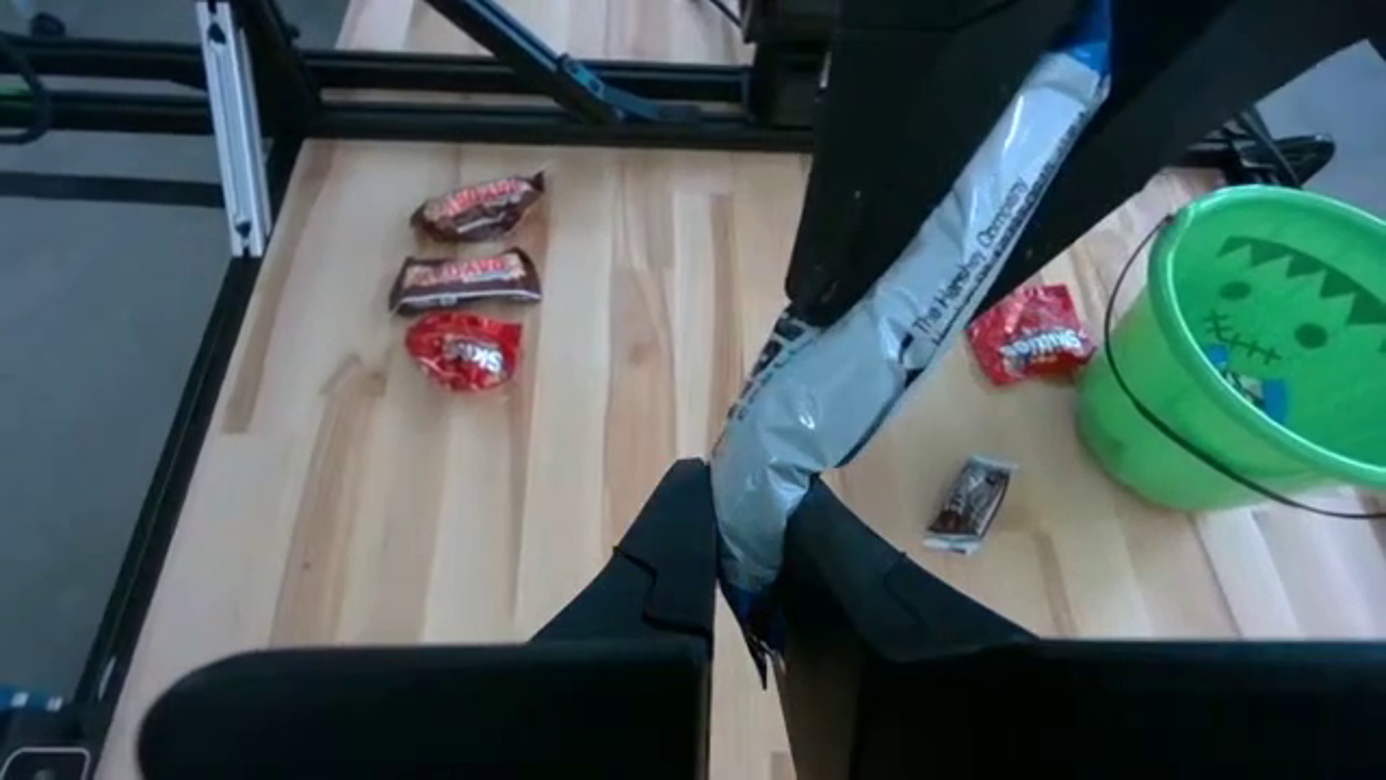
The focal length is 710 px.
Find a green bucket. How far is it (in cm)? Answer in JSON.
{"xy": [1248, 336], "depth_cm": 42.8}
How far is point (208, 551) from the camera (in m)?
0.374
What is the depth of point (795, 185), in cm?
52.9
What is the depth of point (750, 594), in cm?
9.2
